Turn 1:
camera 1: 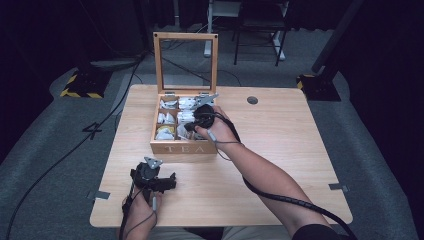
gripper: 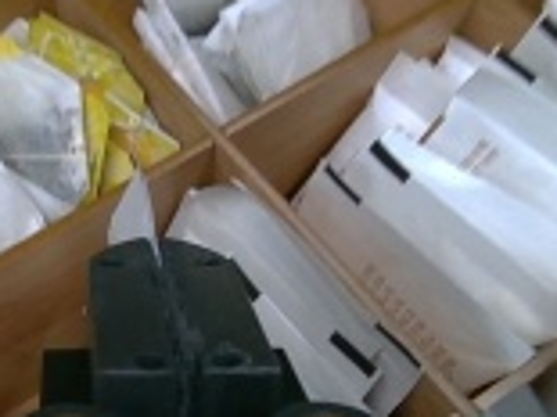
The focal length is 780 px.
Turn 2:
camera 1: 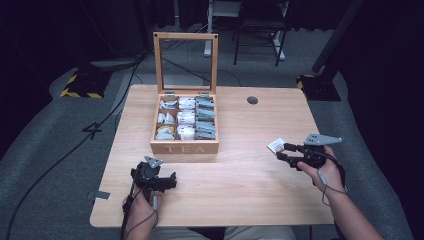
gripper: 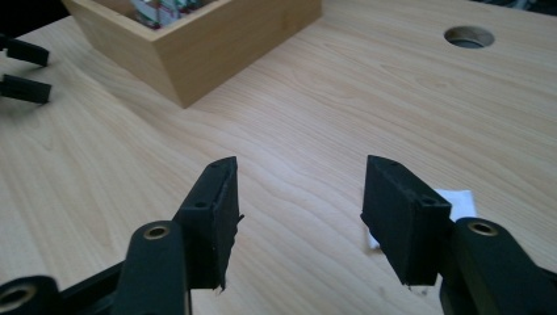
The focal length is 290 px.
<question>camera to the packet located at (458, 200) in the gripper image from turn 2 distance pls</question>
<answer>194 mm</answer>
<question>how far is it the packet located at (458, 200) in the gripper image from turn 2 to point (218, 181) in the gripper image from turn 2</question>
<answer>180 mm</answer>
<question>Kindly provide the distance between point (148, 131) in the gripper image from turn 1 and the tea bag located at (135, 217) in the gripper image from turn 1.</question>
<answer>30 mm</answer>
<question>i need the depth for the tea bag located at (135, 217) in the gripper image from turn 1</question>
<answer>149 mm</answer>
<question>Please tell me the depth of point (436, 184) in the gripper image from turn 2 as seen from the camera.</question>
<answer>205 mm</answer>
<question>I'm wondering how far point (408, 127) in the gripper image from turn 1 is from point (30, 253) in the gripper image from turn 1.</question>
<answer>85 mm</answer>
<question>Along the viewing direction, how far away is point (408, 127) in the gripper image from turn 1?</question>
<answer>179 mm</answer>
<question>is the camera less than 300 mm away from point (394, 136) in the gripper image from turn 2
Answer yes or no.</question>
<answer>Yes</answer>
